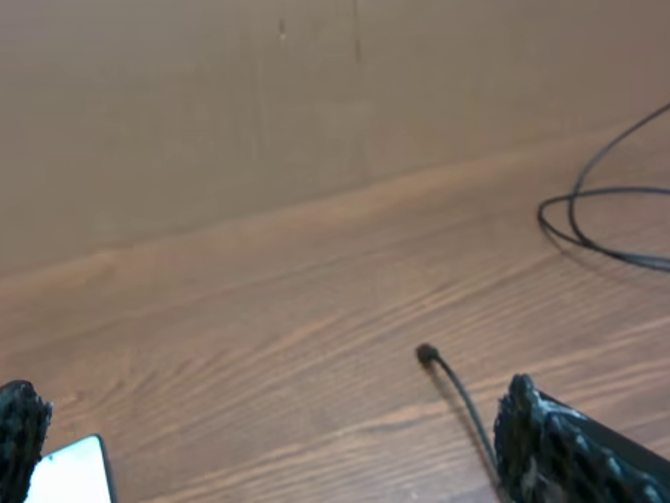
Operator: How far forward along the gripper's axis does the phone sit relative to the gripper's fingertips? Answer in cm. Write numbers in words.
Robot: sixteen centimetres
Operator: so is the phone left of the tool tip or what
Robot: yes
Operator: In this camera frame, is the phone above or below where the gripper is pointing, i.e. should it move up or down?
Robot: down
